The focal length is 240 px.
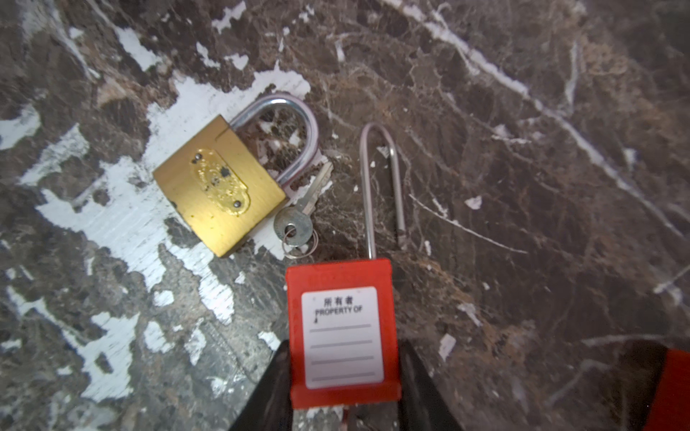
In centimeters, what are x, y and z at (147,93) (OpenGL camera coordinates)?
(-9.9, 5.9, -12.3)

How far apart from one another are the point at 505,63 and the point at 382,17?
71 mm

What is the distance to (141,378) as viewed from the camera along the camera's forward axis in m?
0.113

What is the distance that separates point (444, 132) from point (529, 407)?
0.444 ft

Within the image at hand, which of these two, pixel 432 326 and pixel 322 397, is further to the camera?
pixel 432 326

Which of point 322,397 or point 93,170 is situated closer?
point 322,397

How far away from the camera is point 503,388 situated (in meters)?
0.119

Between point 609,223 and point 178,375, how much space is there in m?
0.228

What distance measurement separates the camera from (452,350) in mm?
119

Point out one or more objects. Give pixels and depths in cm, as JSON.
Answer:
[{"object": "open red padlock", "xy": [341, 276], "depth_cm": 8.7}, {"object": "shackle", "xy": [313, 137], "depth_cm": 11.2}, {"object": "brass padlock", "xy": [218, 187], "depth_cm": 10.3}]

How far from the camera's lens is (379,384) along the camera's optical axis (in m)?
0.076

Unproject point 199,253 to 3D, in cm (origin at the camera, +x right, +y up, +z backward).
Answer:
(-7.0, -1.7, -11.8)

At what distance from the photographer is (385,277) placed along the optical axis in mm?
87

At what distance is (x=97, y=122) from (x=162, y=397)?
12.9cm

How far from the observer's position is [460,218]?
0.124 meters

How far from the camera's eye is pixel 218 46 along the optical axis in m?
0.126

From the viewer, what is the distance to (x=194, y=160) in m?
0.105
